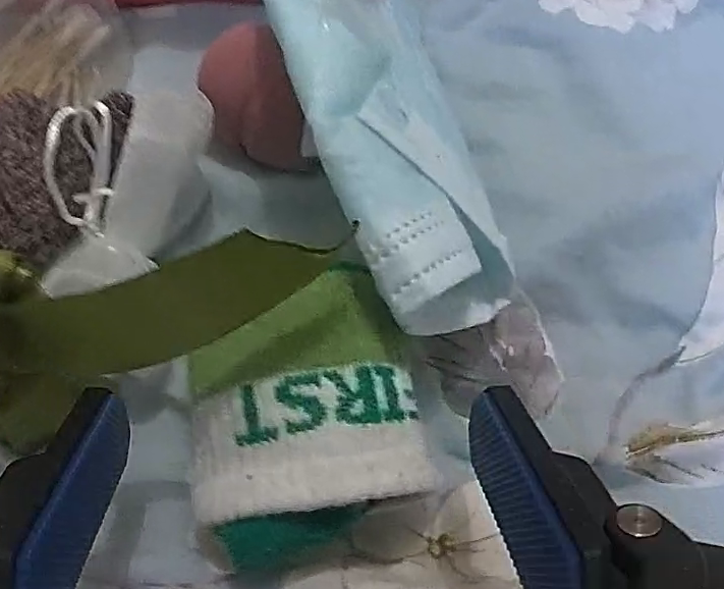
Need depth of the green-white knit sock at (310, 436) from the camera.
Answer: 0.117 m.
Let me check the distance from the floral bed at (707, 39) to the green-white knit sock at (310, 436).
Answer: 0.212 m.
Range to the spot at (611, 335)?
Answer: 0.158 m.
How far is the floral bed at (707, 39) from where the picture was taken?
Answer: 0.206 m.
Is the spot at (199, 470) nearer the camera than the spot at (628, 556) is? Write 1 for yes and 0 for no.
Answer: 0
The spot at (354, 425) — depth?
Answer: 0.119 m.
